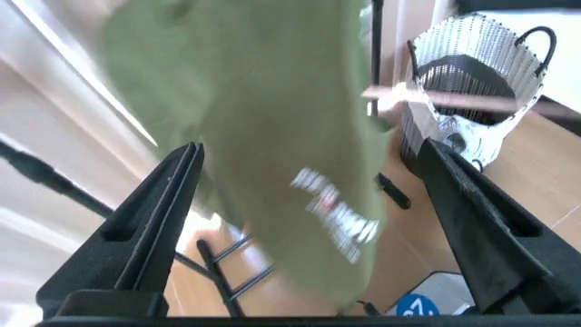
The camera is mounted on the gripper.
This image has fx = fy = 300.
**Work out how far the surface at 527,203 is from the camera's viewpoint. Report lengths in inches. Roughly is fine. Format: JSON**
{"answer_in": 41}

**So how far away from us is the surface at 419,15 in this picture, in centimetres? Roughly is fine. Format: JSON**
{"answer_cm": 111}

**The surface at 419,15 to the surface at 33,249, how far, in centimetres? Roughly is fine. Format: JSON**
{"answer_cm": 155}

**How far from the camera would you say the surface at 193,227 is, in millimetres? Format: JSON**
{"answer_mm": 1243}

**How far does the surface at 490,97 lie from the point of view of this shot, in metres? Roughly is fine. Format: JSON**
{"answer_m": 1.05}

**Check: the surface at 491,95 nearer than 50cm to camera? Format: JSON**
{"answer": false}

